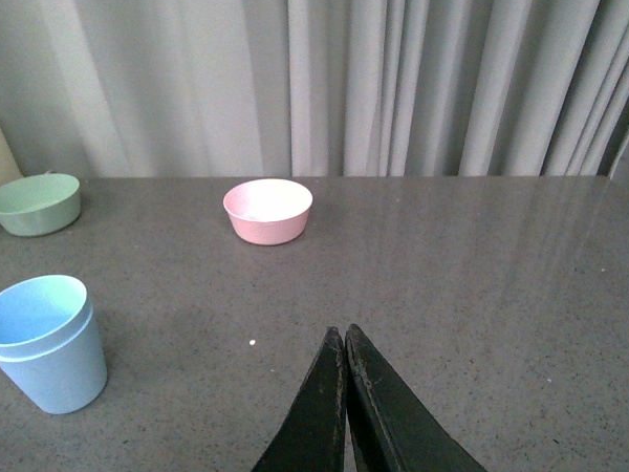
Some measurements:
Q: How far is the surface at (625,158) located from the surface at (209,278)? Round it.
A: 0.72 metres
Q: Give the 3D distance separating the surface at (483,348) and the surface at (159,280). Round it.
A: 0.36 metres
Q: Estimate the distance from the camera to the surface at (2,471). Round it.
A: 0.30 metres
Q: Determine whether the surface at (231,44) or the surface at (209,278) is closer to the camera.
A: The surface at (209,278)
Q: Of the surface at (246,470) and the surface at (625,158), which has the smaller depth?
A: The surface at (246,470)
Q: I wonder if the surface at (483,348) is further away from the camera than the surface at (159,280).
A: No
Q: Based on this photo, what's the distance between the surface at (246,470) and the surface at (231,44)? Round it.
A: 0.56 metres
